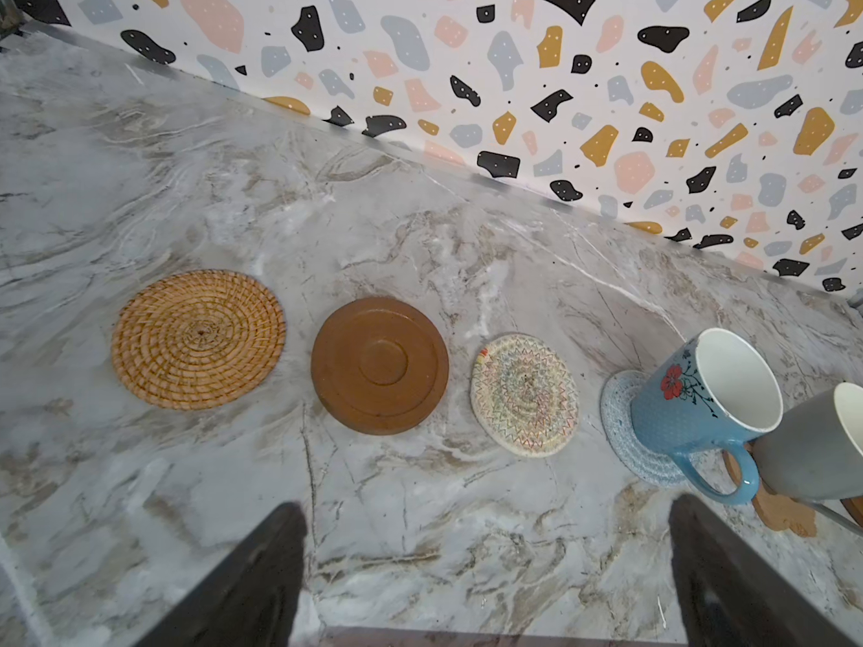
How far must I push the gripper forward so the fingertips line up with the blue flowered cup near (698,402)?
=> 19.5 cm
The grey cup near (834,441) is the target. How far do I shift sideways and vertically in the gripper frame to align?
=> right: 29.6 cm, down: 18.8 cm
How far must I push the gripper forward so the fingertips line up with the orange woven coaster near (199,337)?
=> 20.7 cm
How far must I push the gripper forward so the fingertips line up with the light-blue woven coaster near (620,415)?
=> 25.4 cm
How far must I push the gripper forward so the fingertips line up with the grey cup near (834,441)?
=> 20.4 cm
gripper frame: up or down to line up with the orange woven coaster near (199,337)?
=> down
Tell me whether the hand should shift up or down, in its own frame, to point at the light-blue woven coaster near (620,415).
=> down
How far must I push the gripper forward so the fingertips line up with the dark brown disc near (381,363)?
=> 22.8 cm
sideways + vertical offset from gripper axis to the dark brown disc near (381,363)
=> left: 8.1 cm, down: 12.8 cm
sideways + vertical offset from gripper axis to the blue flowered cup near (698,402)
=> right: 16.6 cm, down: 13.9 cm
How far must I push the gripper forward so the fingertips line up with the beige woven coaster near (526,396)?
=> 24.2 cm
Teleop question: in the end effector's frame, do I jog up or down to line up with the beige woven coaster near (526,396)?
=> down
